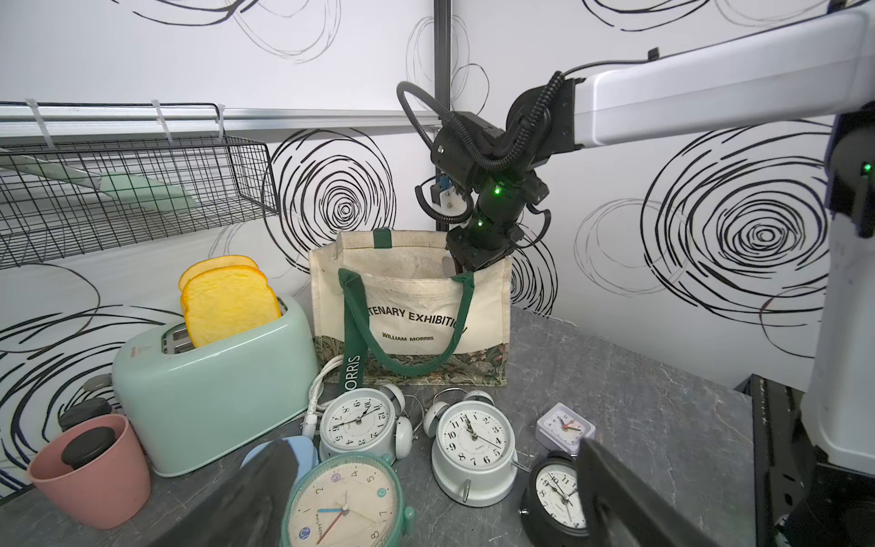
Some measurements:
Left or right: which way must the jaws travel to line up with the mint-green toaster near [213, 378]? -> left
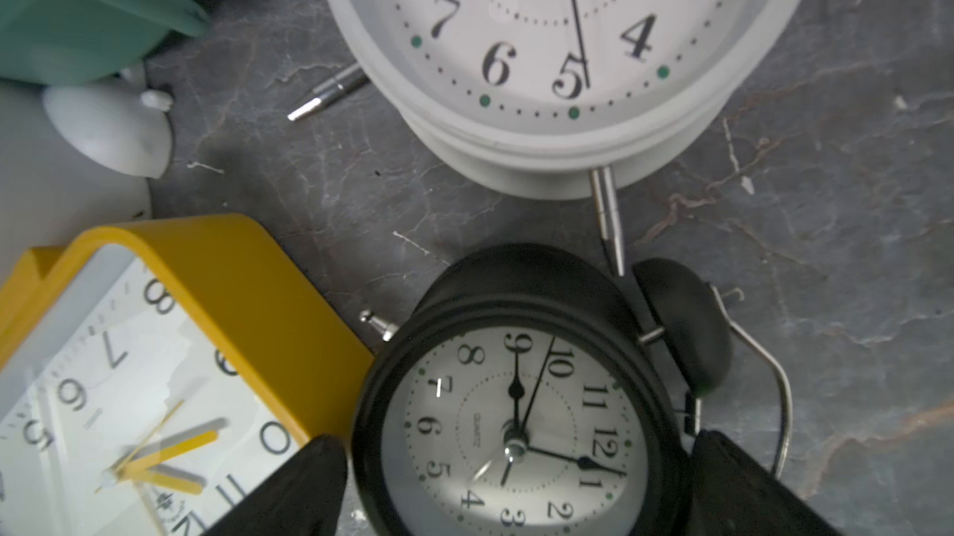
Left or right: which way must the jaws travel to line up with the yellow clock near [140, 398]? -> left
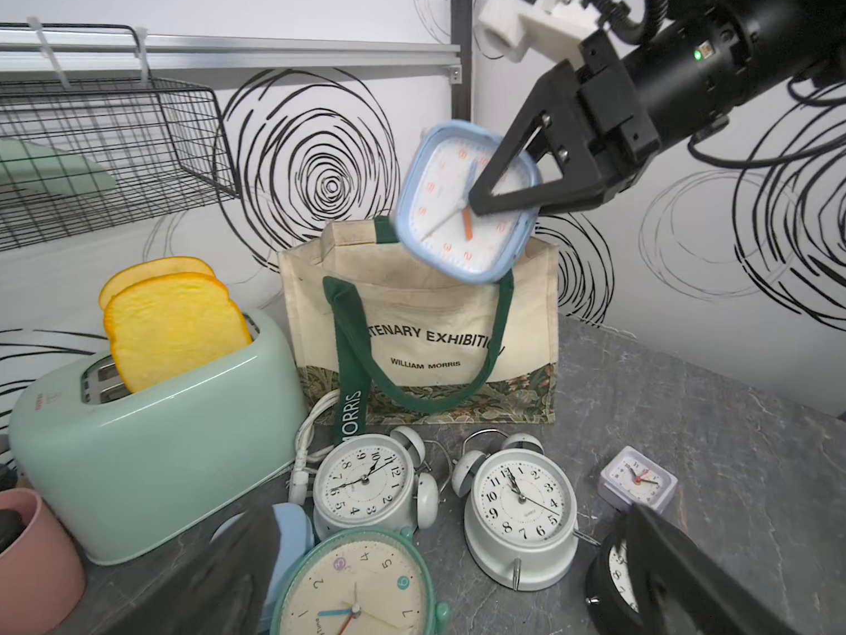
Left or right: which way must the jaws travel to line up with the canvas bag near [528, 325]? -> right
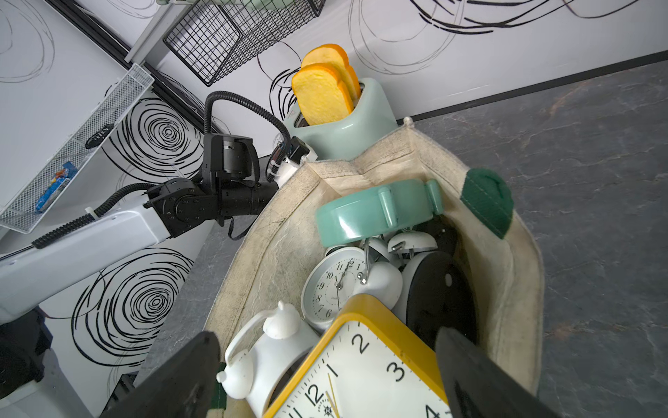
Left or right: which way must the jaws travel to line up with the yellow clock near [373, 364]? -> right
